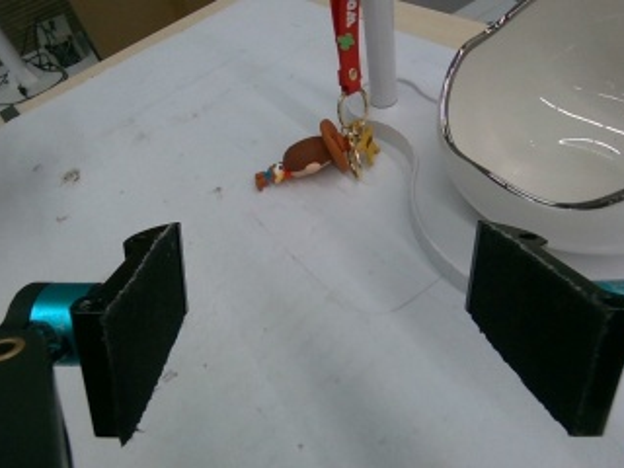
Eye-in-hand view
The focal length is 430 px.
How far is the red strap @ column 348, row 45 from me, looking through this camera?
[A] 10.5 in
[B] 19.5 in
A
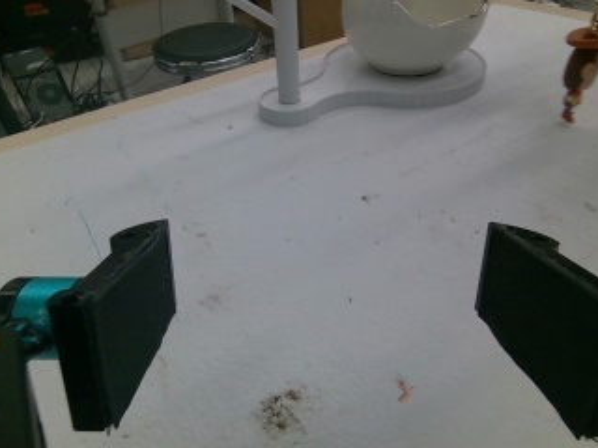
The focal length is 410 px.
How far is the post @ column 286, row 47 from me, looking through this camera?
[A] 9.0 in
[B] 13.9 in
B
